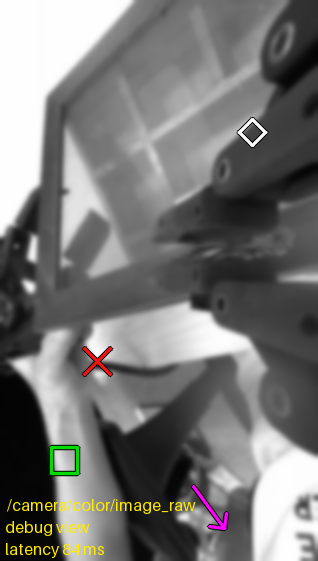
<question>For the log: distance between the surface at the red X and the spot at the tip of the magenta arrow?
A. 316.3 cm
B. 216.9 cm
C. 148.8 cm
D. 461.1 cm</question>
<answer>B.</answer>
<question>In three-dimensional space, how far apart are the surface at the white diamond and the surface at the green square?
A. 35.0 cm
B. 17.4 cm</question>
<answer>A.</answer>
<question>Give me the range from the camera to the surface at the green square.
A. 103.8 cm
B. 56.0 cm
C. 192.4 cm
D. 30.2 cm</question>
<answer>D.</answer>
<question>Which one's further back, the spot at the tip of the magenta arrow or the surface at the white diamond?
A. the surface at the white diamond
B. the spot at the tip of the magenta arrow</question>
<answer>B.</answer>
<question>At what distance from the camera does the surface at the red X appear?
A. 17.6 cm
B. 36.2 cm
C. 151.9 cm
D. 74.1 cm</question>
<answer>B.</answer>
